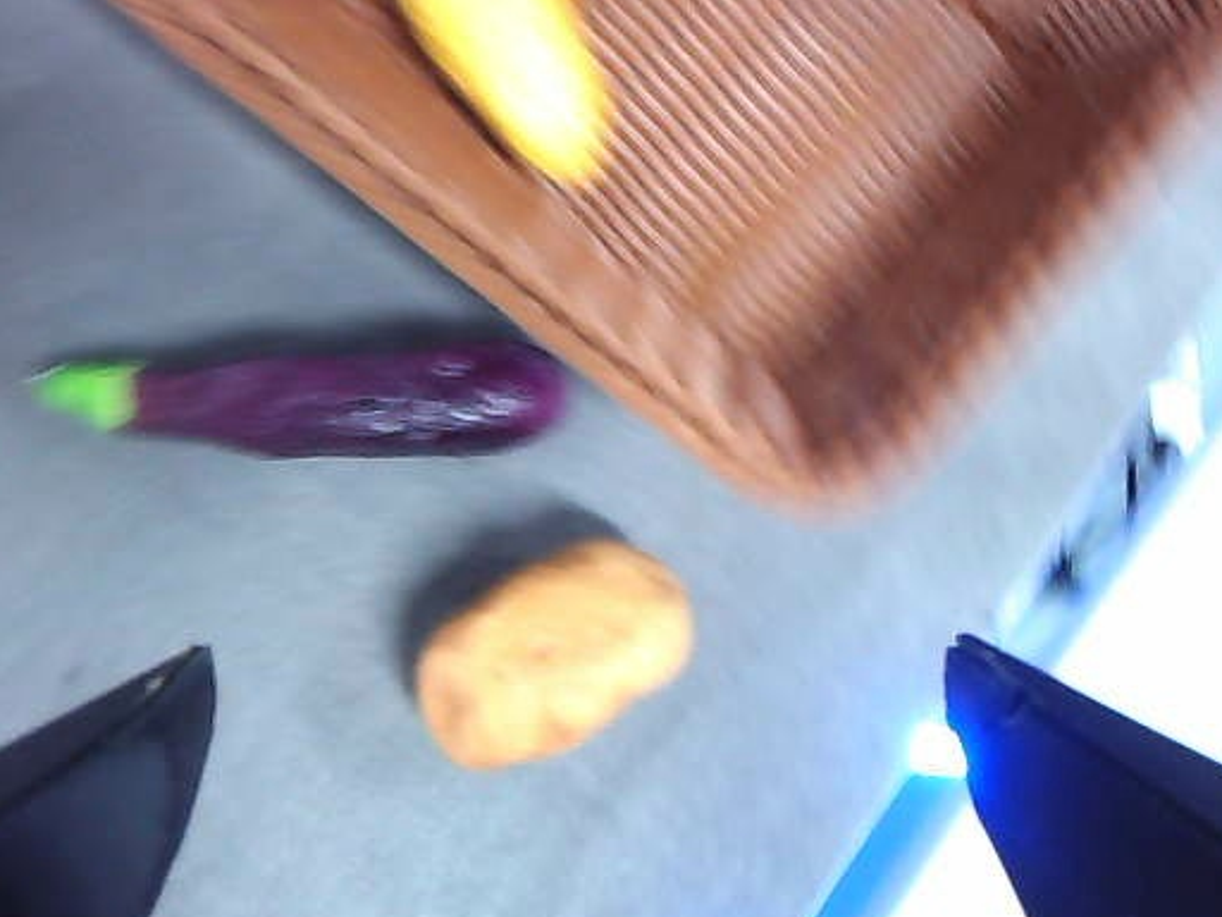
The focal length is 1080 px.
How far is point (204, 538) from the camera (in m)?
0.369
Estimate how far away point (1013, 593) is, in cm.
42.1
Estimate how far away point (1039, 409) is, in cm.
43.4
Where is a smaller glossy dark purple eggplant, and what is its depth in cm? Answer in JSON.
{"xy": [466, 397], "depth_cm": 35.5}
